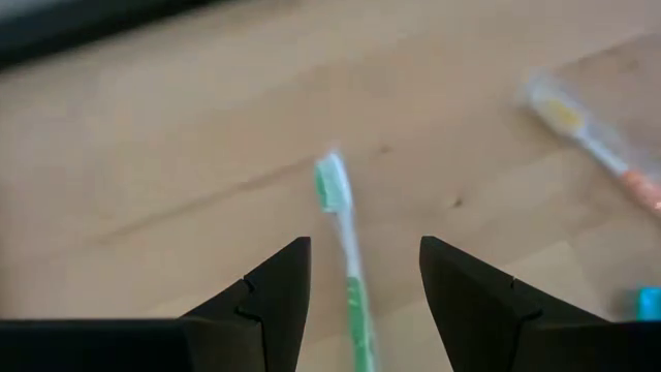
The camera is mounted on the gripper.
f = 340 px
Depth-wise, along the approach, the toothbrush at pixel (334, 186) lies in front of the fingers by 7 cm.
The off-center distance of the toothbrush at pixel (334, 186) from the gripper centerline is 1 cm left.
